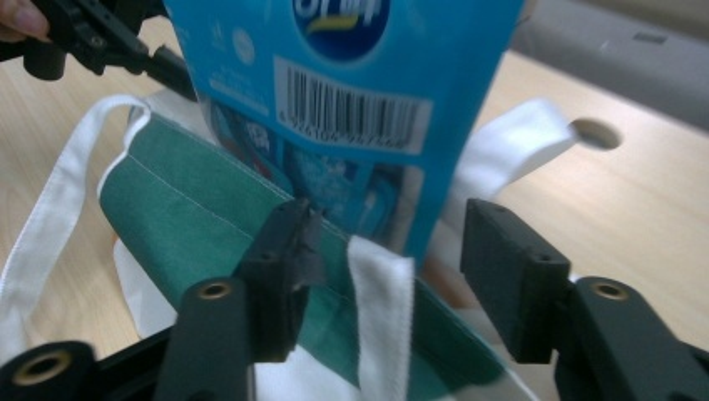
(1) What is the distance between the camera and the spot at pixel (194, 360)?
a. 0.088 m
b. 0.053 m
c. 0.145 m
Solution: b
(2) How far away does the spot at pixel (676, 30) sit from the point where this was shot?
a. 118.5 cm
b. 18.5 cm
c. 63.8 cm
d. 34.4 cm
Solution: a
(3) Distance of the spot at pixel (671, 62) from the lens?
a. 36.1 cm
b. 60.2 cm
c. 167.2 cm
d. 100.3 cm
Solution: c
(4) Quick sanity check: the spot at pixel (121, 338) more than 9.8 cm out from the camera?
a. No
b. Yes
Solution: b
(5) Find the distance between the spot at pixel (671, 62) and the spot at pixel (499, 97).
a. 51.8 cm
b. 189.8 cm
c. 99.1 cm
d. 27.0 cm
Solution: b
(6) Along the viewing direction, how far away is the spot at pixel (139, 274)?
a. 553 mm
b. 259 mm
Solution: b
